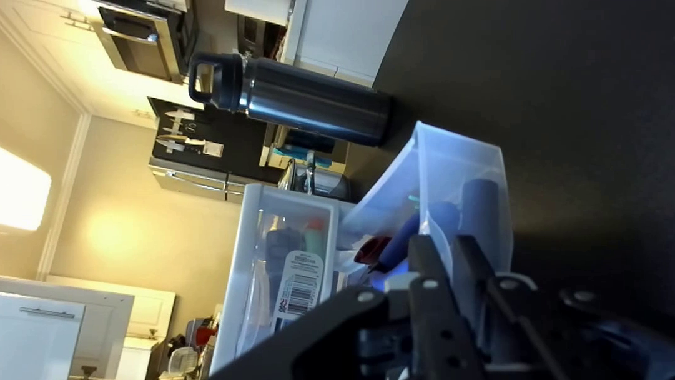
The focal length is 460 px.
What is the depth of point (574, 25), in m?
0.26
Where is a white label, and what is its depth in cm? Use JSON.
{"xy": [301, 277], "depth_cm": 33.8}
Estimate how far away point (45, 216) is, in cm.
351.8
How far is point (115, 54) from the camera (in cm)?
267.3
